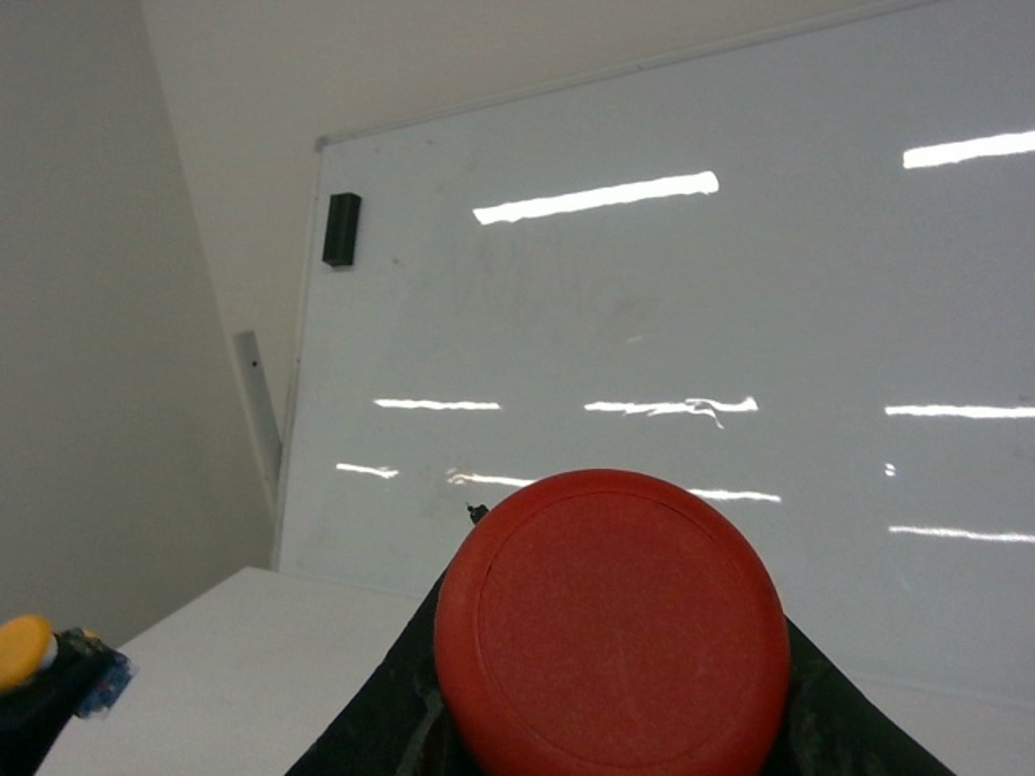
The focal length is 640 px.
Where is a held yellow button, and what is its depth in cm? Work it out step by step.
Position in the image: (20, 647)
Edge pixels: (28, 615), (28, 681)
Apparent size = 681 - 615 = 66 px
True size ≈ 3.5 cm
Depth = focal length · true size / apparent size = 640 · 3.5 / 66 = 33.9 cm
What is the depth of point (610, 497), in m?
0.075
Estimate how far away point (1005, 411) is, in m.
0.666
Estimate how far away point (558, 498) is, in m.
0.075
